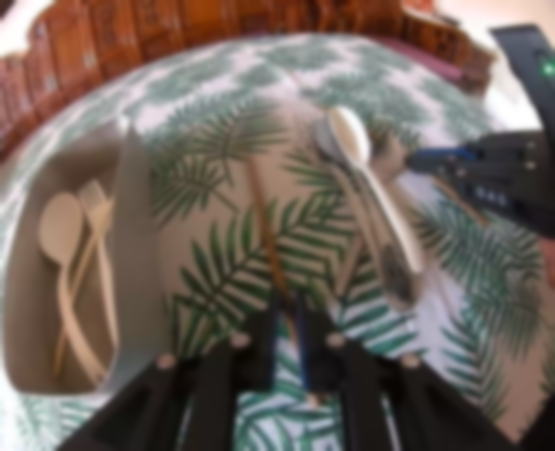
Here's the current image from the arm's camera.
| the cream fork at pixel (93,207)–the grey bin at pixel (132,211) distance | 75 millimetres |
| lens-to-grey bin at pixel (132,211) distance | 121 millimetres |
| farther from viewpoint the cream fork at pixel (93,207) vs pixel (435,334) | The cream fork at pixel (93,207) |
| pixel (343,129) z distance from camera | 182 millimetres |
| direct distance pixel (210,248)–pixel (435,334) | 148 millimetres |
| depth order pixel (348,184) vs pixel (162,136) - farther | Pixel (162,136) |
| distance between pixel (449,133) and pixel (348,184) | 180 millimetres |
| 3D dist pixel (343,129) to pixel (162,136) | 176 millimetres |
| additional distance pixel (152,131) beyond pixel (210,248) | 83 millimetres |
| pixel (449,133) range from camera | 217 millimetres |
